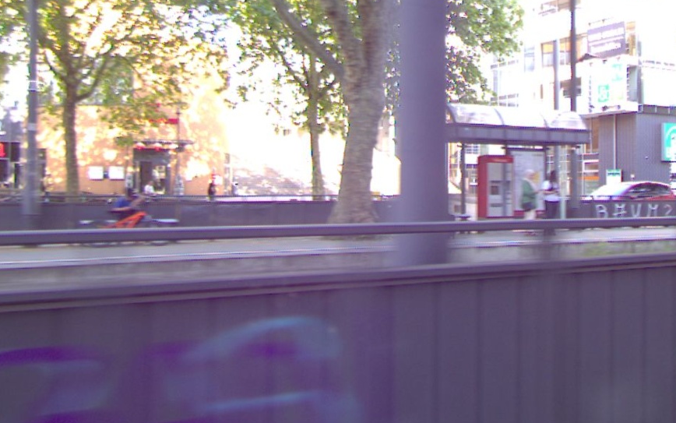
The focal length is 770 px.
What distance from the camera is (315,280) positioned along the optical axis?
11.8m

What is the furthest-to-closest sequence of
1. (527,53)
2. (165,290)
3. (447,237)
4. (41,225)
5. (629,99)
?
(527,53) > (629,99) > (41,225) > (165,290) > (447,237)

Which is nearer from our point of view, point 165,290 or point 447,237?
point 447,237

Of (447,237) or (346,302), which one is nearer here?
(447,237)

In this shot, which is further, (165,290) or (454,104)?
(165,290)

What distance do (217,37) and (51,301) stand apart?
26.2m

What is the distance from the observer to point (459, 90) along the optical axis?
254cm

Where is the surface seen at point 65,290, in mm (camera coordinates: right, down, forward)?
(-3561, 990, 10614)

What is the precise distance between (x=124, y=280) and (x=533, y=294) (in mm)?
5828

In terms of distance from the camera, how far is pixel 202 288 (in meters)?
11.0

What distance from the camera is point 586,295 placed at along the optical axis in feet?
31.7

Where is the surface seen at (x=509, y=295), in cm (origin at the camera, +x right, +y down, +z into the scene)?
(225, 105, 992)

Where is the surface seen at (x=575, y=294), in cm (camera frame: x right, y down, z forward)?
(311, 104, 982)

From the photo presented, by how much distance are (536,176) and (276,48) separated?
1925 centimetres

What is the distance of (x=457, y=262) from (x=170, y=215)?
13952 mm

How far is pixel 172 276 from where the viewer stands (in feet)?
38.6

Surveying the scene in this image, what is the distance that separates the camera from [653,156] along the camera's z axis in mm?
53172

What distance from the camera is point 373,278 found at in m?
11.6

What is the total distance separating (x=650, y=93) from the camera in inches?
2060

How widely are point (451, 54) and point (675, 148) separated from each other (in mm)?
46990

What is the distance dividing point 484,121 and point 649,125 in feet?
130

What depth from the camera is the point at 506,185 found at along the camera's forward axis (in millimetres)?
19814

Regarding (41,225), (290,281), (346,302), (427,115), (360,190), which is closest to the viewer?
(427,115)
